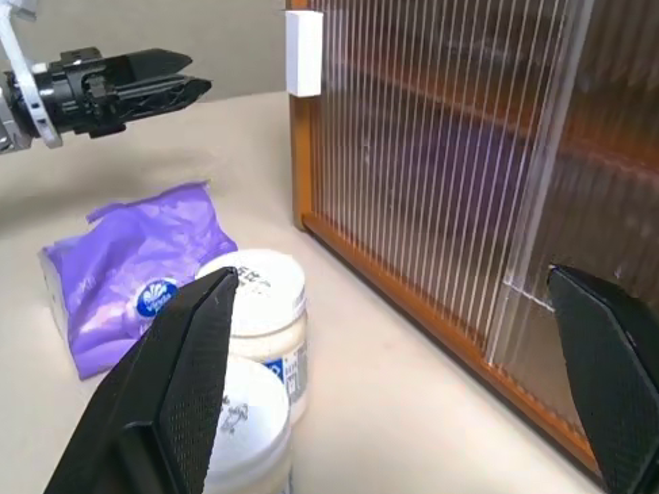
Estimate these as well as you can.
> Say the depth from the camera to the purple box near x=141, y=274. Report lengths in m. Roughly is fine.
Around 0.32 m.
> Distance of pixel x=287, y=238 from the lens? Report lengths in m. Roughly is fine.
0.46 m.
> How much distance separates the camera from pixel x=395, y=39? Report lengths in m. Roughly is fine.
Maybe 0.30 m.
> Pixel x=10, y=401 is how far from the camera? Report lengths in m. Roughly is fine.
Roughly 0.31 m from the viewpoint.
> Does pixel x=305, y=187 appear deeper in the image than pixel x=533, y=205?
yep
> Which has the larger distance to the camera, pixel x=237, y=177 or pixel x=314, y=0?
Pixel x=237, y=177.
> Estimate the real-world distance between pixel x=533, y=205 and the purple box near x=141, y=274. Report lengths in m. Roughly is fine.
roughly 0.22 m
